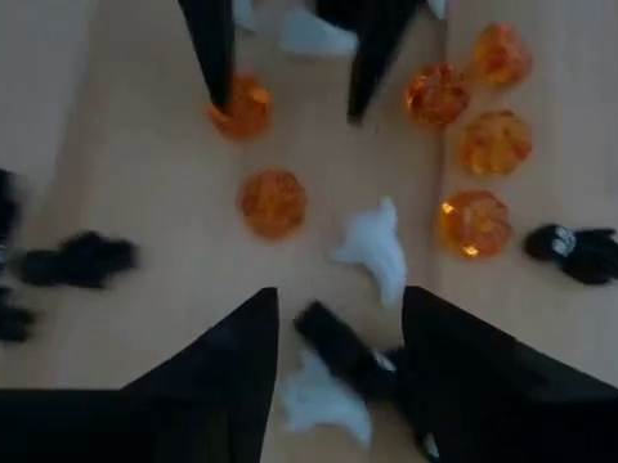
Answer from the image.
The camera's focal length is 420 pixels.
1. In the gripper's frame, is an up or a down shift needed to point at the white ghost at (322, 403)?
Down.
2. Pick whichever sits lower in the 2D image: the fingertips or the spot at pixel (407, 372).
The spot at pixel (407, 372).
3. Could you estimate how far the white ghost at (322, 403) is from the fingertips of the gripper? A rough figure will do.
4 cm.
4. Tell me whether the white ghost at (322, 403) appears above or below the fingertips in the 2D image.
Below.
